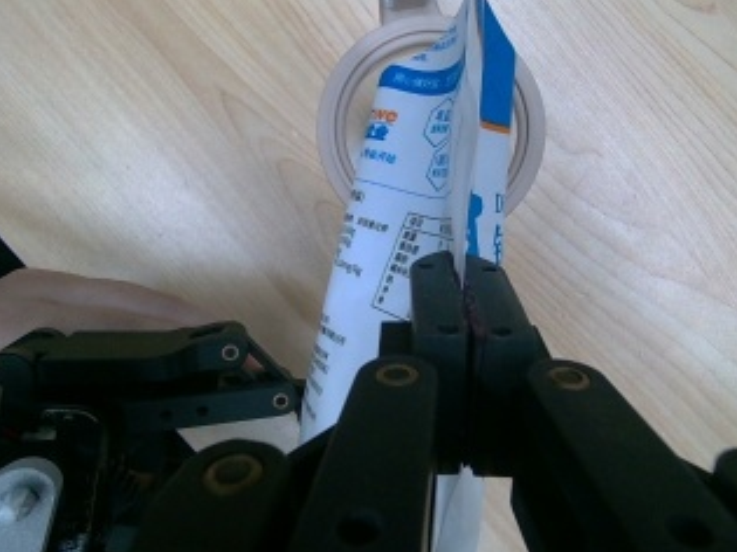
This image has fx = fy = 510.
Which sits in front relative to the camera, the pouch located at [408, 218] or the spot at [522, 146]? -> The pouch located at [408, 218]
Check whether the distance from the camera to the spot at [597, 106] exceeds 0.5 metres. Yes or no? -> No
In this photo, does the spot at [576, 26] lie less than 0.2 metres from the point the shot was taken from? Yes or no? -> No
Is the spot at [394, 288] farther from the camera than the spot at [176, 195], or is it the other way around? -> The spot at [176, 195]
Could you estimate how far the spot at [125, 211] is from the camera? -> 0.28 metres
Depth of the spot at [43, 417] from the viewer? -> 0.14 metres
